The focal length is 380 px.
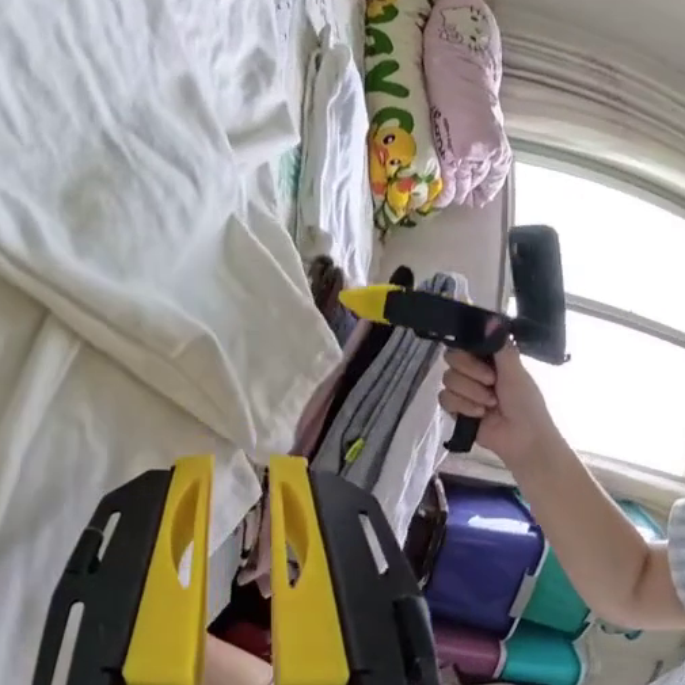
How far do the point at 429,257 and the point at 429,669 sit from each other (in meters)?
1.380

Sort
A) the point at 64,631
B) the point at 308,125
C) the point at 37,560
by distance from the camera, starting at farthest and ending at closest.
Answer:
the point at 308,125 → the point at 37,560 → the point at 64,631

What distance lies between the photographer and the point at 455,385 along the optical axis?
299mm

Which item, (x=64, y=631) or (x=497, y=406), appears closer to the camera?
(x=64, y=631)

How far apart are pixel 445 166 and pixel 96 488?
1.018m

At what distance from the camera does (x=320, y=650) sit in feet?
0.178

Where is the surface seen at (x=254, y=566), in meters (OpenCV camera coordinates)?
(-0.075, 0.204, 0.303)

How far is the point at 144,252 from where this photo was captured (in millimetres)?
124

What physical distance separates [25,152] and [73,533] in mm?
120

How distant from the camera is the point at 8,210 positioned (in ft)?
0.227

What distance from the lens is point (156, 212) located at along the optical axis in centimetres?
12.7

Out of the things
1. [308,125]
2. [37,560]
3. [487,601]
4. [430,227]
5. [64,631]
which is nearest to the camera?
[64,631]

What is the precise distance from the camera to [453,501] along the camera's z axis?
1.059 m

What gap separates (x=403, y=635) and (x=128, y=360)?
0.116 meters

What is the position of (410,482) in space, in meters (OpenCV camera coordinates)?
(0.071, 0.132, 0.360)

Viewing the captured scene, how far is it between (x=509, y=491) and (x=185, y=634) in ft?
4.366

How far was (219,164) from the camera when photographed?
0.530 feet

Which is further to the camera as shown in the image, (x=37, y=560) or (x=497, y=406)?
(x=497, y=406)

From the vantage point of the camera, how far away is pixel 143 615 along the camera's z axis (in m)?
0.052

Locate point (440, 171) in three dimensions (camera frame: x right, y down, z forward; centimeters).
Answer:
(26.0, -43.9, 95.7)

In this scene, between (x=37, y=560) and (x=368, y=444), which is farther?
(x=368, y=444)

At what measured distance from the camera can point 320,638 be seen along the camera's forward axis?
57 mm

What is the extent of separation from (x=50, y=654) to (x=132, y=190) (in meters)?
0.135
